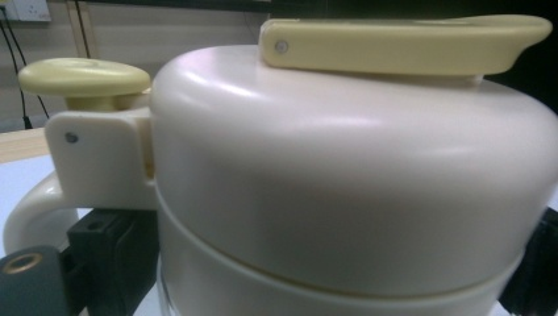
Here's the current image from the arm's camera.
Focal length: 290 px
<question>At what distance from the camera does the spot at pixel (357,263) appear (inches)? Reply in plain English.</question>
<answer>I'd estimate 1.8in.</answer>
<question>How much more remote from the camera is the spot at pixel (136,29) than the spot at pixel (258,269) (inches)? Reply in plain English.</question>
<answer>Close to 45.1in.</answer>
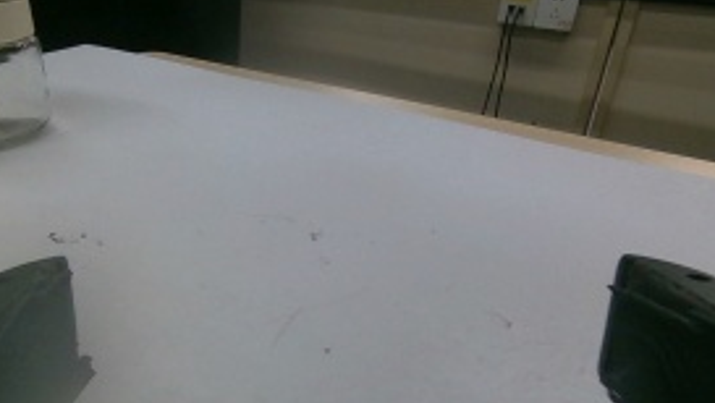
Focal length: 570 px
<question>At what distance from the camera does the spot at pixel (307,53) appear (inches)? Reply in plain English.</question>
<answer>I'd estimate 67.9in.</answer>
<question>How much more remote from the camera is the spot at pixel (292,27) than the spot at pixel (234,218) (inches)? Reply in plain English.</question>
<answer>Close to 55.6in.</answer>
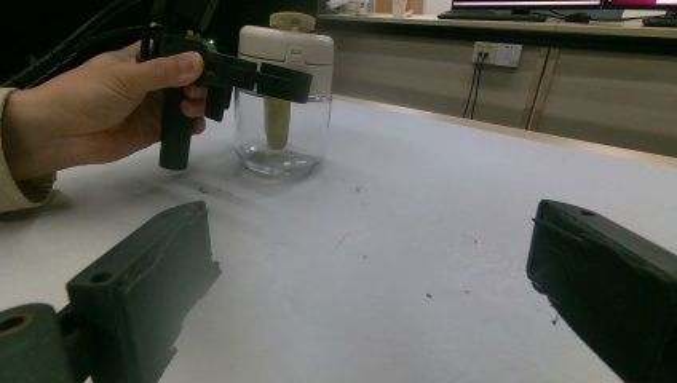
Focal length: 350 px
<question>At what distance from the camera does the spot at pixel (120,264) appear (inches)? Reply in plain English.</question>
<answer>I'd estimate 2.4in.</answer>
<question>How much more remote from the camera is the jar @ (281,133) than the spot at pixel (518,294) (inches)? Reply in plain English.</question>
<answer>Close to 3.9in.</answer>
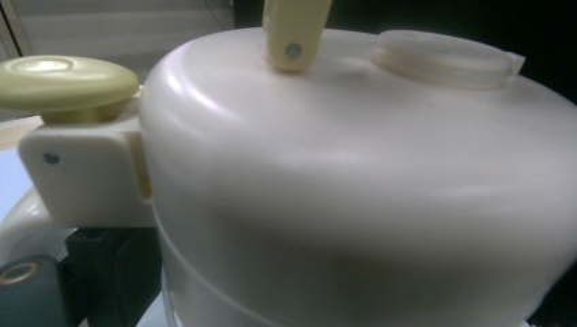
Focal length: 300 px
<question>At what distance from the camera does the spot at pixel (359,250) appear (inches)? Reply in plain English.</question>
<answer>I'd estimate 1.6in.</answer>
